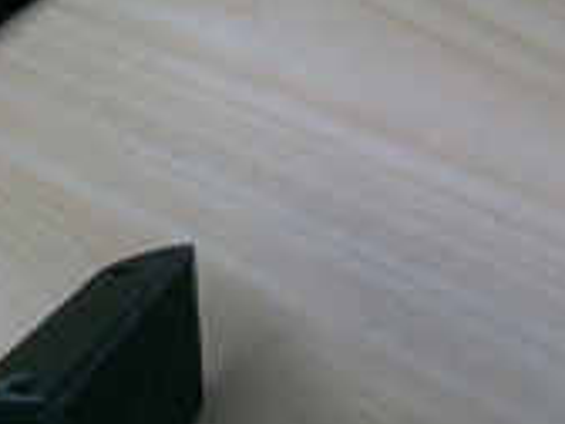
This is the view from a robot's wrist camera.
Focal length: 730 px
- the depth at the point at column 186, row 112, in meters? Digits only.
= 0.134
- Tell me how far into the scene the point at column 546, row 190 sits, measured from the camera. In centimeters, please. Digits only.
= 11.6
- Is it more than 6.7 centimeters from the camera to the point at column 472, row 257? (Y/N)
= Y.
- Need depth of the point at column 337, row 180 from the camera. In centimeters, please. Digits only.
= 12.2
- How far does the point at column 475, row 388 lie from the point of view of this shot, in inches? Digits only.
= 4.0
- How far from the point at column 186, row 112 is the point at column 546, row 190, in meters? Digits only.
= 0.064
